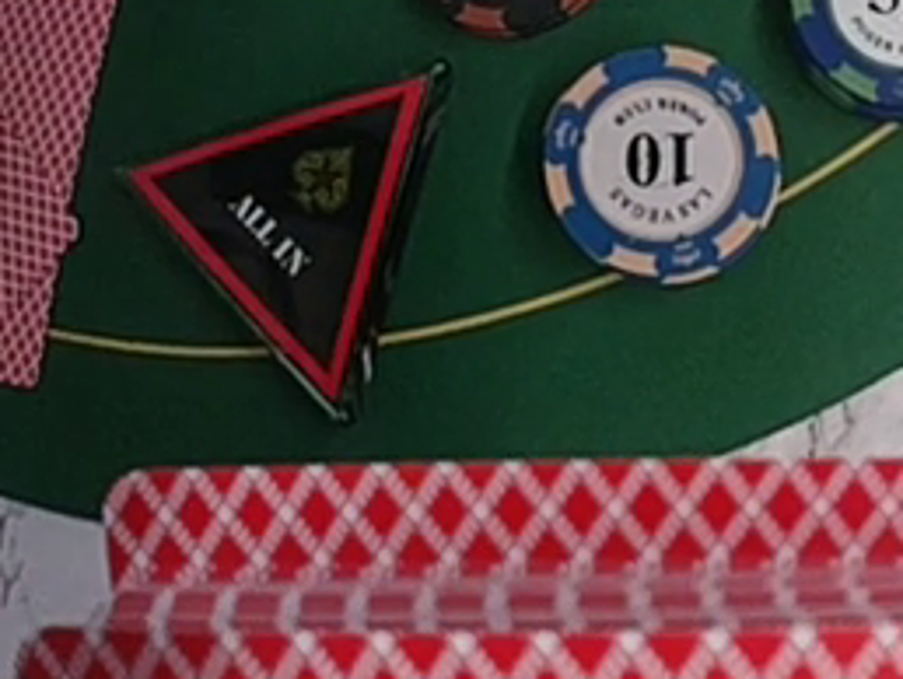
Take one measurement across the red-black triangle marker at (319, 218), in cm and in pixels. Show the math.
Actual span ≈ 4.7 cm
Edge pixels: (285, 116), (366, 358)
Apparent span = √((366 − 285)² + (358 − 116)²) = 255 px
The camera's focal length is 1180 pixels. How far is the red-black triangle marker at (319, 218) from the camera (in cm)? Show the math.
Distance = focal length × actual span / apparent span = 1180 × 4.7 / 255 = 21.7 cm
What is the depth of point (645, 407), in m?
0.22
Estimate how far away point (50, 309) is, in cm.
22.3
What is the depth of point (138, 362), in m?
0.22
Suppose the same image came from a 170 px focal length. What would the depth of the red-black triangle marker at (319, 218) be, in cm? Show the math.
Distance = focal length × actual span / apparent span = 170 × 4.7 / 255 = 3.1 cm
